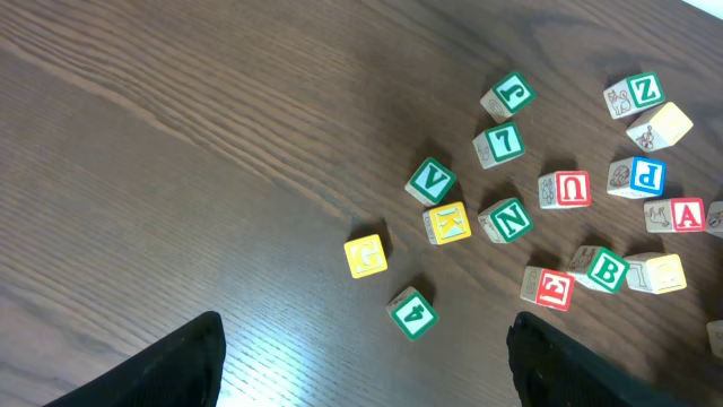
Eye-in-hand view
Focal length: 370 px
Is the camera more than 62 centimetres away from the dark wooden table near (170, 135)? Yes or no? no
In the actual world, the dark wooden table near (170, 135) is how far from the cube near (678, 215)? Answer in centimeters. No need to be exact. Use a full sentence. The distance of the dark wooden table near (170, 135) from the cube near (678, 215) is about 46 centimetres.
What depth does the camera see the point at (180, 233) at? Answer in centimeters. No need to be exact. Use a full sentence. The camera is separated from the point at (180, 233) by 33 centimetres.
